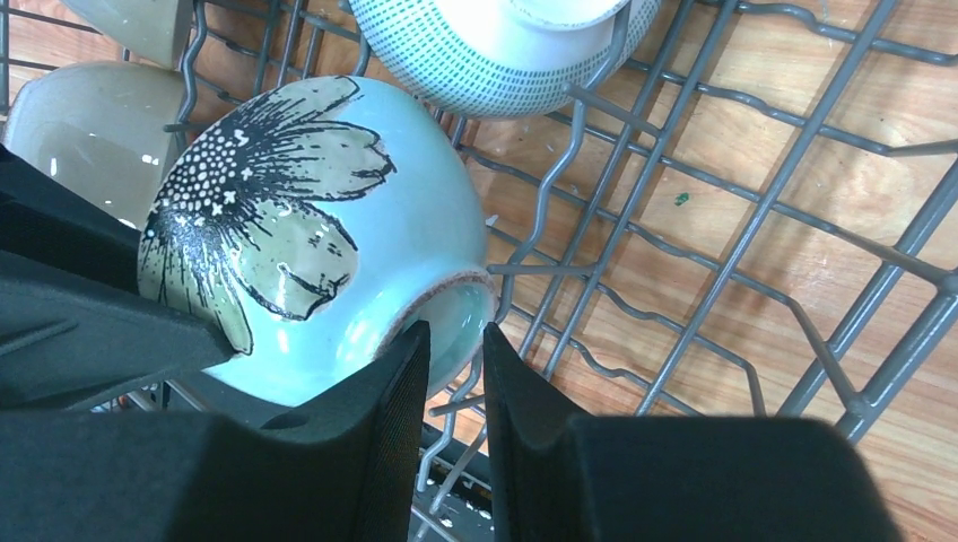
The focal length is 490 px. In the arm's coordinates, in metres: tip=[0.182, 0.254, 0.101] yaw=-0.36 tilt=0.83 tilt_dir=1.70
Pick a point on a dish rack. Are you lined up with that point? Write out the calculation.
Dish rack: pixel (904, 351)
Going straight down, the gripper lands at: (468, 325)
Offset right in the image ≈ 0.105 m
Offset up in the image ≈ 0.012 m (measured parallel to the ground, though from here the point appears below the landing spot)
Image right, in the arm's axes = (cos(yaw), sin(yaw)) = (cos(-0.36), sin(-0.36)) = (0.936, -0.352)
Image up, in the arm's axes = (-sin(yaw), cos(yaw)) = (0.352, 0.936)
Move = offset right · image right + offset up · image up = 0.105 · (0.936, -0.352) + 0.012 · (0.352, 0.936) = (0.103, -0.026) m
New position = tip + move = (0.182, 0.254) + (0.103, -0.026) = (0.285, 0.228) m
Length of the move = √(0.103² + (-0.026)²) = 0.106 m
Lined up (within 0.02 m)? 0.106 ≥ 0.02, so no
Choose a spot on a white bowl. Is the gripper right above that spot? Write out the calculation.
White bowl: pixel (508, 55)
Going straight down, the gripper lands at: (468, 325)
Offset right in the image ≈ 0.012 m
Offset up in the image ≈ 0.081 m
Image right, in the arm's axes = (cos(yaw), sin(yaw)) = (cos(-0.36), sin(-0.36)) = (0.936, -0.352)
Image up, in the arm's axes = (-sin(yaw), cos(yaw)) = (0.352, 0.936)
Move = offset right · image right + offset up · image up = 0.012 · (0.936, -0.352) + 0.081 · (0.352, 0.936) = (0.040, 0.072) m
New position = tip + move = (0.182, 0.254) + (0.040, 0.072) = (0.222, 0.326) m
Length of the move = √(0.040² + 0.072²) = 0.082 m
Lined up (within 0.02 m)? 0.082 ≥ 0.02, so no
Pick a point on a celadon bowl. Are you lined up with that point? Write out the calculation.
Celadon bowl: pixel (306, 225)
Going straight down, the gripper lands at: (468, 325)
Offset right in the image ≈ -0.019 m
Offset up in the image ≈ 0.034 m
Image right, in the arm's axes = (cos(yaw), sin(yaw)) = (cos(-0.36), sin(-0.36)) = (0.936, -0.352)
Image up, in the arm's axes = (-sin(yaw), cos(yaw)) = (0.352, 0.936)
Move = offset right · image right + offset up · image up = -0.019 · (0.936, -0.352) + 0.034 · (0.352, 0.936) = (-0.006, 0.039) m
New position = tip + move = (0.182, 0.254) + (-0.006, 0.039) = (0.176, 0.293) m
Length of the move = √((-0.006)² + 0.039²) = 0.039 m
Lined up (within 0.02 m)? 0.039 ≥ 0.02, so no
